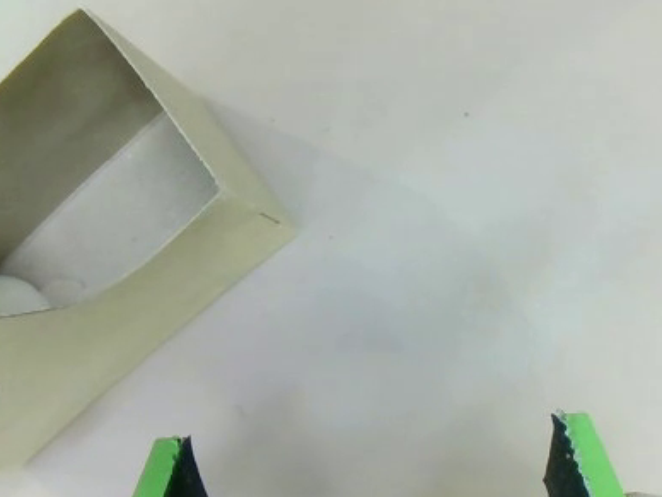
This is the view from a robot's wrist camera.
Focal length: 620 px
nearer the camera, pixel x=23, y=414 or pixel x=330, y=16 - pixel x=23, y=414
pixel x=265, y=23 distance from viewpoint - 10.4 inches
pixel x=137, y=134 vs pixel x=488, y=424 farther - pixel x=137, y=134
